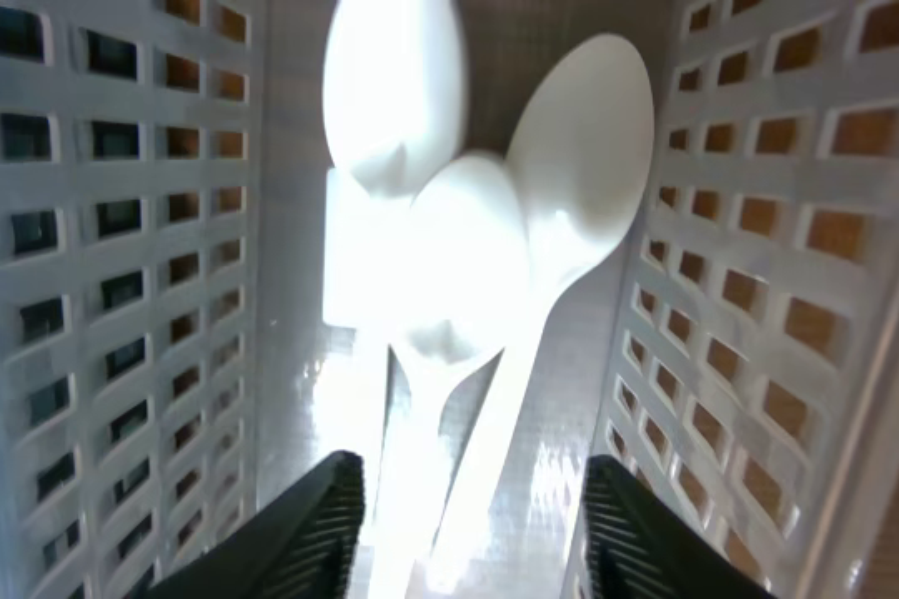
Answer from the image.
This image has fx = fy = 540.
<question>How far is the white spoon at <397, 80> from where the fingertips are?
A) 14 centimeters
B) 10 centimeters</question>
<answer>B) 10 centimeters</answer>
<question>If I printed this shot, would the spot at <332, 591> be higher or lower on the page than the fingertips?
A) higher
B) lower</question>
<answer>B) lower</answer>
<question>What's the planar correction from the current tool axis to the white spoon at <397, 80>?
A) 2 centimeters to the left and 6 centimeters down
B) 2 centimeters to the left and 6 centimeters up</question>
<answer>B) 2 centimeters to the left and 6 centimeters up</answer>
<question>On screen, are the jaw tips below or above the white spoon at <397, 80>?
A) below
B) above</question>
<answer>A) below</answer>
